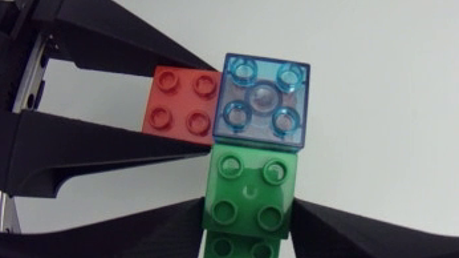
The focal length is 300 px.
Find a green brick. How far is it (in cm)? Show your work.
Location: (246, 214)
Edges: (207, 186), (292, 197)
Span in pixels = √((292 - 207)² + (197 - 186)²) = 86 px
Real span ≈ 2.9 cm
Distance from the camera = focal length × real span / span in pixels = 300 × 2.9 / 86 = 10.1 cm
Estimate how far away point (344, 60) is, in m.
0.30
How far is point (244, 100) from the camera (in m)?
0.10
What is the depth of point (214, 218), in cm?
9.7
